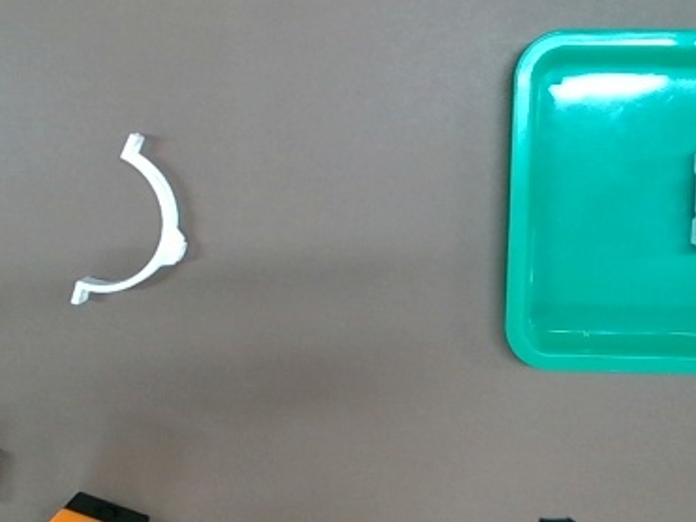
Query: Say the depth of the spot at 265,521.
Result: 65.1 centimeters
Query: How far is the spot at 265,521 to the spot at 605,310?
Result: 35.0 centimeters
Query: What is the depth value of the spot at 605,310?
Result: 59.2 centimeters
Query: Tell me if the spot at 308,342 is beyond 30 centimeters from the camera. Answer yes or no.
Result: yes
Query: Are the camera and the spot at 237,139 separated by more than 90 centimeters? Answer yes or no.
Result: no
